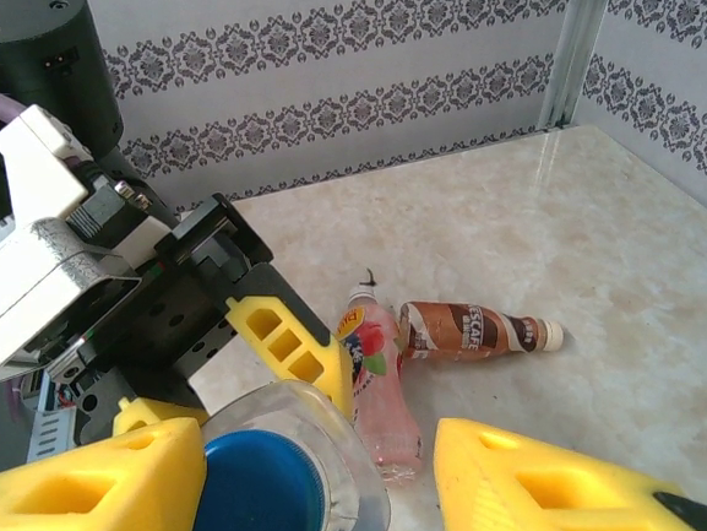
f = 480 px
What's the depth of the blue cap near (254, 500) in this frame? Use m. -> 0.098 m.
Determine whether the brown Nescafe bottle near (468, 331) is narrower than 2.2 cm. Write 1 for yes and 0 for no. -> 0
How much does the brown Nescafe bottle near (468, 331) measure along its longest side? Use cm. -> 17.4 cm.
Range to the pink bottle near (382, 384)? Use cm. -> 43.2 cm.
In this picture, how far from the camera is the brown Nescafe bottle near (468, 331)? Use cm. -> 47.7 cm.
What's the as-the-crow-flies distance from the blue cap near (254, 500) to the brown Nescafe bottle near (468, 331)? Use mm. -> 414 mm.
